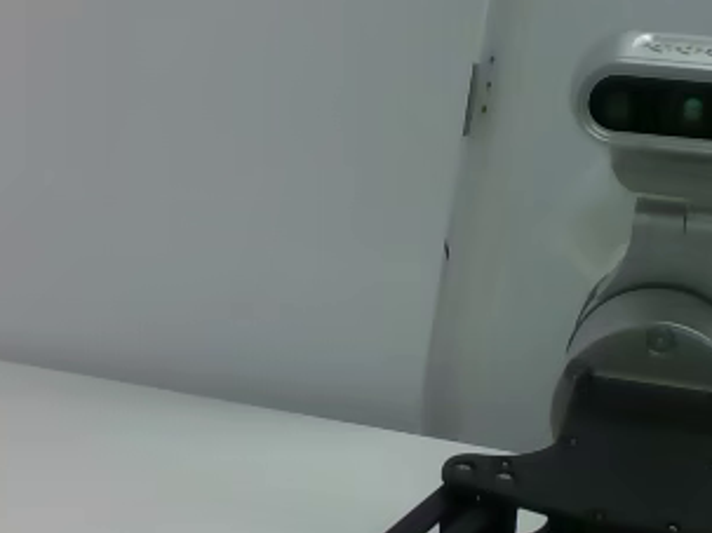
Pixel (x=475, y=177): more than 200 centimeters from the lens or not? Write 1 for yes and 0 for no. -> 0
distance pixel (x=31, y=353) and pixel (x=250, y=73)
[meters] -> 0.219 meters
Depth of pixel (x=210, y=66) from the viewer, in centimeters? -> 84.4 centimeters
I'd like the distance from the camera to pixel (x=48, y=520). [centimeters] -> 63.7 centimeters
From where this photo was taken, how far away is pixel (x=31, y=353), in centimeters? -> 88.2 centimeters
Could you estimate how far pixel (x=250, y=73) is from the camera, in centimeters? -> 84.4 centimeters
